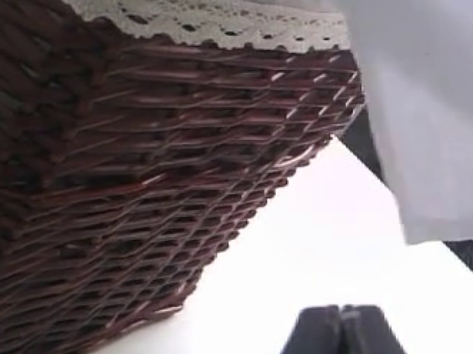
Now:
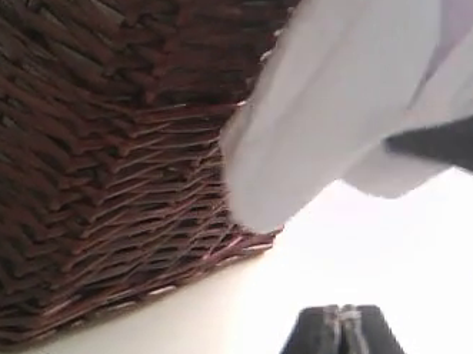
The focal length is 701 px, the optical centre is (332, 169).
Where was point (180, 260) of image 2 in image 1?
[81, 330]
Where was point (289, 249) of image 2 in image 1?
[199, 309]
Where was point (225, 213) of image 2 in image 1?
[129, 283]
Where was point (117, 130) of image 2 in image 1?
[11, 214]
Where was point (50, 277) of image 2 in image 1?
out of view
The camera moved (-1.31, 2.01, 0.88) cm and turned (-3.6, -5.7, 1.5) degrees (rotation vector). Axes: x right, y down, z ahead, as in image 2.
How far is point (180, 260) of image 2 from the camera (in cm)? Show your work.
Match in image 1: (81, 330)
Lens distortion: small
With the camera's turn undone = (81, 330) rotated by (3.6, 5.7, -1.5) degrees = (163, 286)
Parallax in y = 286 - 260 = 26 px
Pixels from centre = 286 - 169 = 117 px
Depth = (focal length * move down - pixels from centre * move ahead) / parallax = (701 * 2.01 - 117 * 0.88) / 26 = (1409.01 - 102.96) / 26 = 1306.05 / 26 = 50.2 cm
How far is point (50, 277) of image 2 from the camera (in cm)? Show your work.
Match in image 1: out of view, so can't triangulate
Depth: about 38.9 cm
